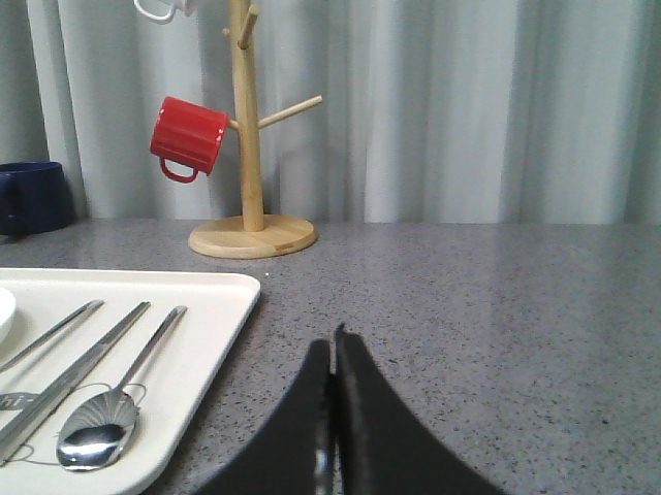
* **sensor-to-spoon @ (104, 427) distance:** 26.9 centimetres
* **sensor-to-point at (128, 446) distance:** 26.7 centimetres
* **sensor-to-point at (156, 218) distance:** 71.9 centimetres
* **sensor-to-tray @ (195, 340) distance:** 37.1 centimetres
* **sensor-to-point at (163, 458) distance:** 24.0 centimetres
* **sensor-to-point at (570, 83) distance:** 61.7 centimetres
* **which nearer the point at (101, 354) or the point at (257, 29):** the point at (101, 354)
